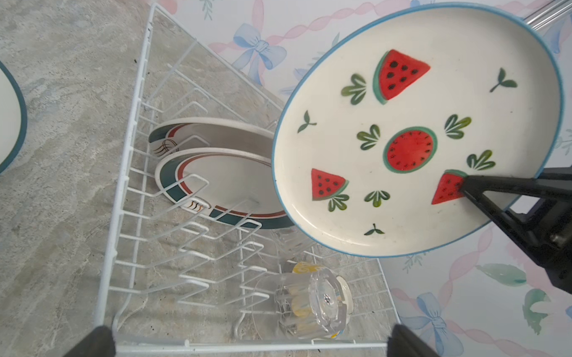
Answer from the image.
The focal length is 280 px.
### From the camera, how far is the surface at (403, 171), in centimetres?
25.6

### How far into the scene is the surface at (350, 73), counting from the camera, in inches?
8.1

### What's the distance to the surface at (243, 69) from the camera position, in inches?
27.1

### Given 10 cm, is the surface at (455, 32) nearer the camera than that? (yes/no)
No

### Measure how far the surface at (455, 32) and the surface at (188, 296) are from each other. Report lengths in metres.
0.331

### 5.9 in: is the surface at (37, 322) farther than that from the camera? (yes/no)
Yes

